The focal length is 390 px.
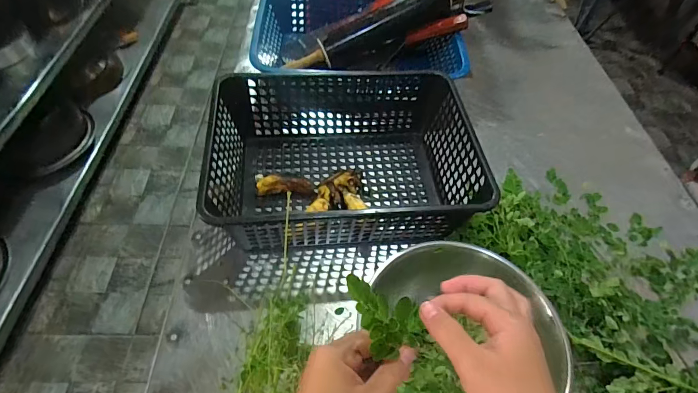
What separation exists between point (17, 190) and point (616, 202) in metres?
1.593

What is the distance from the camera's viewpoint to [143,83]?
2002 millimetres

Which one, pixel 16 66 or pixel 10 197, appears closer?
pixel 10 197

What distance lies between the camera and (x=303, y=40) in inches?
33.86

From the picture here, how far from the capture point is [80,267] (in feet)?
4.585

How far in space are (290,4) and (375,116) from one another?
13.59 inches

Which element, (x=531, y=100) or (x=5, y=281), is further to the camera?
(x=5, y=281)

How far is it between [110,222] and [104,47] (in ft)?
2.769

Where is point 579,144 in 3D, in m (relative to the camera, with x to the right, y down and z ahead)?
(0.420, -0.094, 0.702)

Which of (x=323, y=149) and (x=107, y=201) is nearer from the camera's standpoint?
(x=323, y=149)

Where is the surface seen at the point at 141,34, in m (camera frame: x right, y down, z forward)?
(-1.129, -0.881, 2.101)

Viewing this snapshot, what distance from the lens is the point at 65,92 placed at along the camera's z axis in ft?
4.707

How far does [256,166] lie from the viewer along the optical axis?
622 mm

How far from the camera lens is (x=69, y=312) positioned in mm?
1301

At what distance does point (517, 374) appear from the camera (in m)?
0.237

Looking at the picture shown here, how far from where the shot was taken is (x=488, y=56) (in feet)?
2.829

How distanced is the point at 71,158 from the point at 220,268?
52.32 inches

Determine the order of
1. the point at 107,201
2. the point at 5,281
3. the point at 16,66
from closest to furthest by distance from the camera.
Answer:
the point at 5,281
the point at 16,66
the point at 107,201

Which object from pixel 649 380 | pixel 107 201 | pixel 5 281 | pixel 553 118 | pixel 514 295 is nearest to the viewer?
pixel 514 295

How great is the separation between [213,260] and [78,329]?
1.067m

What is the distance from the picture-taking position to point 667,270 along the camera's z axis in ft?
1.825

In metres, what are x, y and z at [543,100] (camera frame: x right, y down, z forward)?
(0.392, -0.193, 0.775)

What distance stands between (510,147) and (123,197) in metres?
1.508
